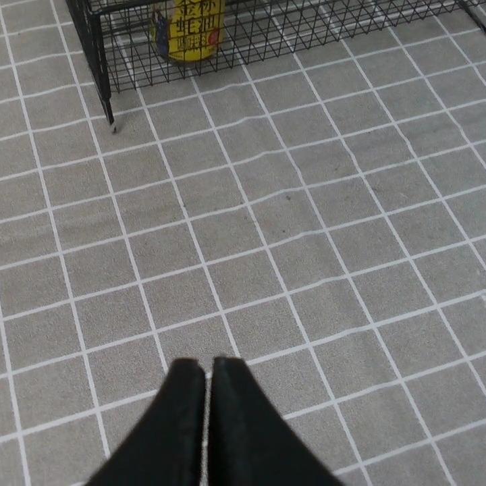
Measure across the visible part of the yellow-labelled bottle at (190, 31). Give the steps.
Actual size ≈ 5.3 cm
Edges: (151, 31), (222, 31)
Size in the image = 222 − 151 = 71 px
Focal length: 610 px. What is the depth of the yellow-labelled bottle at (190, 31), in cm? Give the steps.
Distance from the camera = focal length × actual size ÷ size in the image = 610 × 5.3 ÷ 71 = 45.5 cm
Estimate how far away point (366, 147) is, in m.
0.492
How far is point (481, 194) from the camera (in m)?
0.472
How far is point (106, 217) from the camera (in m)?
0.455
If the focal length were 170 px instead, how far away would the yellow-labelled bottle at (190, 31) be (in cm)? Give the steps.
Distance from the camera = focal length × actual size ÷ size in the image = 170 × 5.3 ÷ 71 = 12.7 cm
